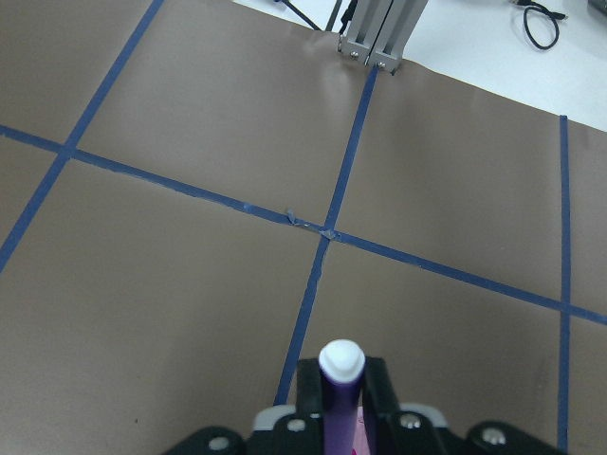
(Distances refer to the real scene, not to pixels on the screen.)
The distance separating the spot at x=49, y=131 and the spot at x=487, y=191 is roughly 430 mm.
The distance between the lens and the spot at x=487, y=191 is 461 mm.
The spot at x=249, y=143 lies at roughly 431 mm from the camera.
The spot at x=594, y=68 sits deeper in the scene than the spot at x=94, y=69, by 176 mm.
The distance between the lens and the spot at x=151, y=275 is 366 mm.
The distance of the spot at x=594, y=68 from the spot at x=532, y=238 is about 328 mm.
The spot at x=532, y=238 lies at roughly 449 mm from the camera.
